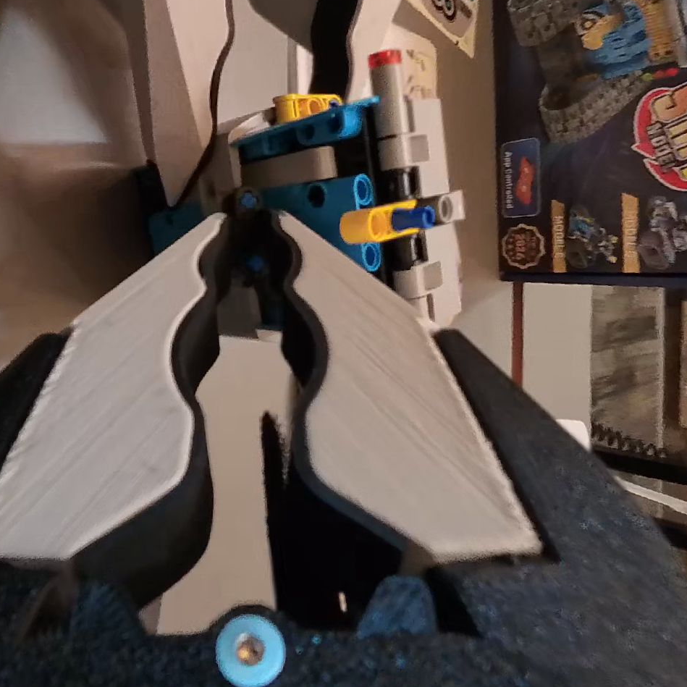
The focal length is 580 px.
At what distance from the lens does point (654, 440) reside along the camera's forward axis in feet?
11.433

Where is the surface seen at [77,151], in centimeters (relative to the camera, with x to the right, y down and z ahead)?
(-9.3, -6.7, 18.2)

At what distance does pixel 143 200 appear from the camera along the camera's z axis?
197 mm

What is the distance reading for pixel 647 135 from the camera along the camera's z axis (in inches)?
14.33

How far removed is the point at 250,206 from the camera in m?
0.149

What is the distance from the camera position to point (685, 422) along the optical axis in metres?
3.523

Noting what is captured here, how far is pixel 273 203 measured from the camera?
15.1 centimetres

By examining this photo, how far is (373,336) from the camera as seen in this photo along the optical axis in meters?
0.096

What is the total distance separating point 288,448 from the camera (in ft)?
0.911

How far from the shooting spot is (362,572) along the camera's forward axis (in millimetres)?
74
